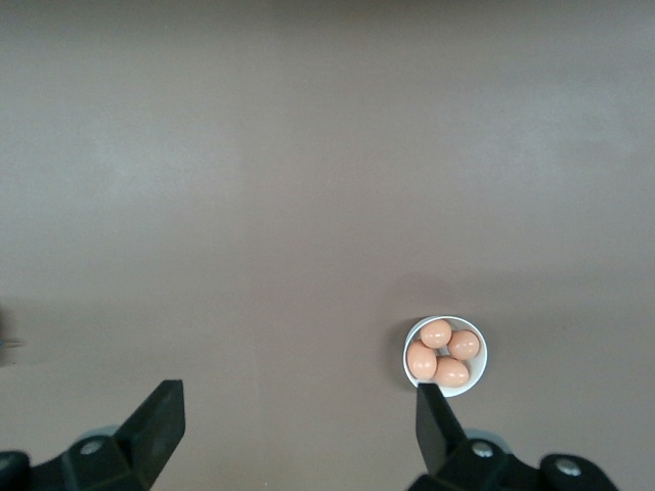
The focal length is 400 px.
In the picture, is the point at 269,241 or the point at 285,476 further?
the point at 285,476

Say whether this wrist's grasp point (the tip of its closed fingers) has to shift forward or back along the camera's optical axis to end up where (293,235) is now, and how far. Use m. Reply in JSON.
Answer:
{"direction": "forward", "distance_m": 0.416}

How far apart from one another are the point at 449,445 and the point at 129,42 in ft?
2.086

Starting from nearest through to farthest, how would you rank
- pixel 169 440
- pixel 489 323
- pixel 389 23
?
pixel 169 440, pixel 389 23, pixel 489 323

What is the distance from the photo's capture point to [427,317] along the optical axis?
0.595 metres

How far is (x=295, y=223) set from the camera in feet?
1.895

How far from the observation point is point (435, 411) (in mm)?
124

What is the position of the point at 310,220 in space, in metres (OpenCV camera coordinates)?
(-0.028, -0.039, 0.577)

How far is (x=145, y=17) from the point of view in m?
0.543

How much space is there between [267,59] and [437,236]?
35.0cm

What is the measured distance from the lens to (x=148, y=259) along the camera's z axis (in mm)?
581

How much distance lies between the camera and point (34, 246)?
1.891ft

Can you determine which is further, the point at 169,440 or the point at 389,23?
the point at 389,23

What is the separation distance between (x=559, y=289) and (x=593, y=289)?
2.05 inches

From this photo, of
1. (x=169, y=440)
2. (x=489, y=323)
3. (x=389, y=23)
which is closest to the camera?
(x=169, y=440)

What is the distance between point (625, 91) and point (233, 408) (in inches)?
29.25

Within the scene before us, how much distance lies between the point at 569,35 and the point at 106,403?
87.0 cm

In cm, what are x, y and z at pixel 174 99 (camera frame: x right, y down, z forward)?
(-22.0, -20.8, 55.6)

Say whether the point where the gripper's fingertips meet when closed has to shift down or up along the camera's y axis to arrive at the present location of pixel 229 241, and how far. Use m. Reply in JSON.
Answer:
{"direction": "up", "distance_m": 0.067}

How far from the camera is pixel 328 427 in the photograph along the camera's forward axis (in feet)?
2.007

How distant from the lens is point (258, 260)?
58.3 cm

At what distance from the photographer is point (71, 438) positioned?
1.993 feet

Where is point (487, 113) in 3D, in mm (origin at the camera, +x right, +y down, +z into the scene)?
(226, -192, 564)

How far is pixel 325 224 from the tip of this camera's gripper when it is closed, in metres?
0.425

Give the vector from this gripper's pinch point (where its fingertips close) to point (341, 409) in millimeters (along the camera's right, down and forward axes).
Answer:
(28, 191, 445)

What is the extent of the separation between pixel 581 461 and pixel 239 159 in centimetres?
53.8
